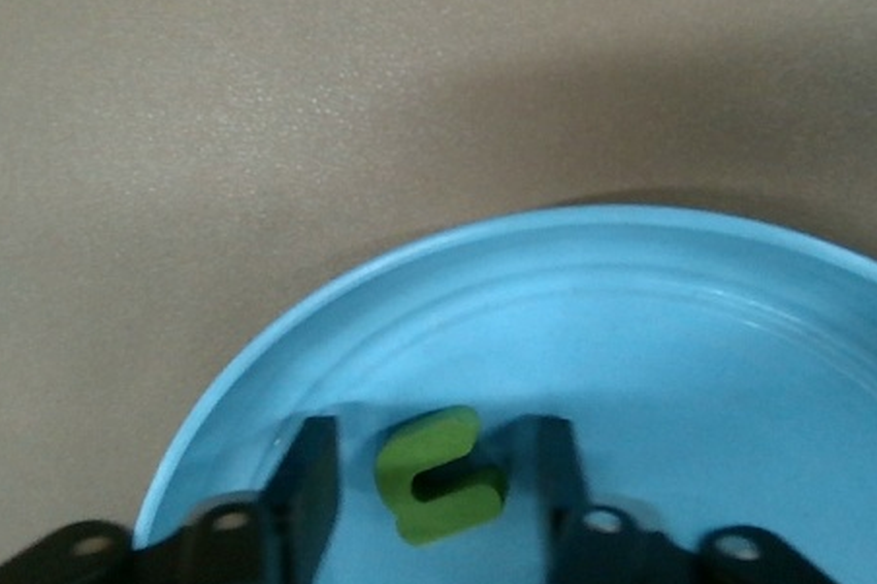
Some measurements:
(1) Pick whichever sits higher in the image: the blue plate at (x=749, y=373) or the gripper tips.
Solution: The blue plate at (x=749, y=373)
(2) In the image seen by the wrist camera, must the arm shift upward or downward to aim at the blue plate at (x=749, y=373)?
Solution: Up
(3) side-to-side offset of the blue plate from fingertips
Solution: Right: 0.064 meters
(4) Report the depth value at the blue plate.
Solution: 0.150 meters
